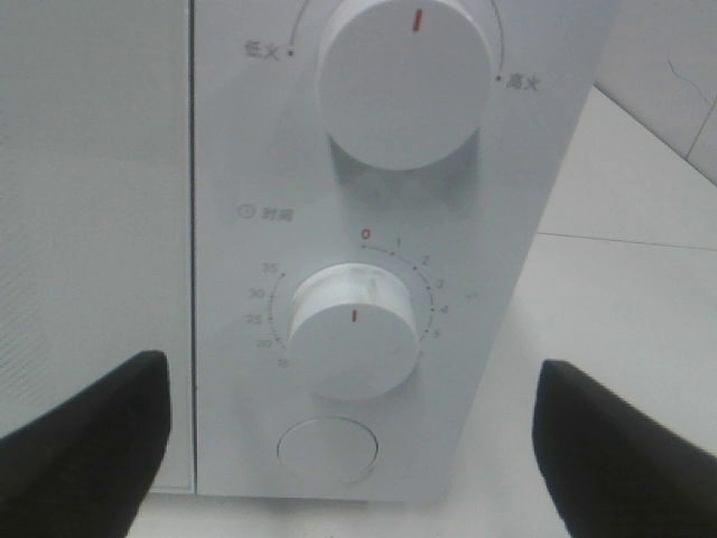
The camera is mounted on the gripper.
### The round button sideways from the fingers: how far?
left by 1.0 centimeters

### How far are the tips of the gripper jaws from the power knob?
6.7 centimeters

### Teleop check — nudging the hand 10 centimeters forward, would it still be short of the round button?
nope

### Would the jaws have to travel up or down in the wrist-cam image to be aimed directly at the round button?
down

